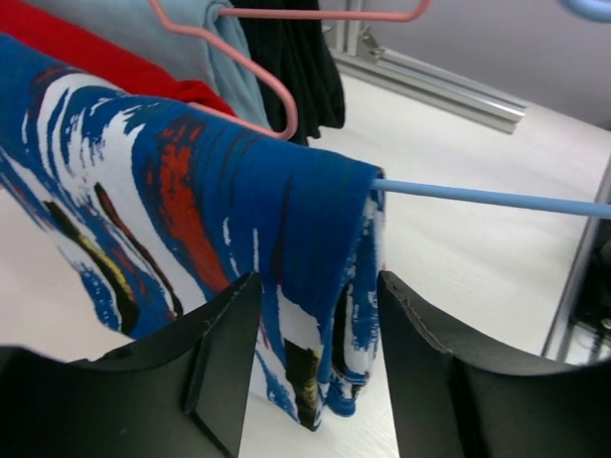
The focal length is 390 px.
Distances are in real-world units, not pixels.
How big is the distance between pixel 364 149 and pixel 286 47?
25.9 cm

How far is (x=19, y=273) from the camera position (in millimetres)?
480

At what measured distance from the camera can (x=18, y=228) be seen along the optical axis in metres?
0.518

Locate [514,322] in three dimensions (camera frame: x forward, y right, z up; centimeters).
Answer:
(43.5, 23.9, -10.7)

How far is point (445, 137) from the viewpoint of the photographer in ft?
1.976

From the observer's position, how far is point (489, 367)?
0.060 m

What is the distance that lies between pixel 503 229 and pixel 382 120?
0.252m

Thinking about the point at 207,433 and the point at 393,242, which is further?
the point at 393,242

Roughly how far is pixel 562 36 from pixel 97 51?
66.3cm

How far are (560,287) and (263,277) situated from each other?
448 millimetres

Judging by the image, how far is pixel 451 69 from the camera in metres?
0.729

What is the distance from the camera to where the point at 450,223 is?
1.679 feet

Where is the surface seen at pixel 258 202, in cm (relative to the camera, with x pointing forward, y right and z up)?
(13.3, -1.6, 0.9)

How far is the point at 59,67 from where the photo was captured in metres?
0.189

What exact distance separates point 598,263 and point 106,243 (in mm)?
524

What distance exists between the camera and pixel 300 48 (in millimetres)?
365

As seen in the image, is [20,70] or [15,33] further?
[15,33]

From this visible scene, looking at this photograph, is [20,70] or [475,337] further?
[20,70]

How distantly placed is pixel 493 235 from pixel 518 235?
0.033 m

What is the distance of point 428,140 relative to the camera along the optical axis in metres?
0.598

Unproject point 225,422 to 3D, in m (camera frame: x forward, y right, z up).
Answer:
(0.094, -0.020, -0.047)

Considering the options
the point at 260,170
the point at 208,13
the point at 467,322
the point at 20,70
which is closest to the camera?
the point at 260,170

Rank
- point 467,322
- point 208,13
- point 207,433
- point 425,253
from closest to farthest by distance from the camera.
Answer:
point 207,433
point 208,13
point 467,322
point 425,253
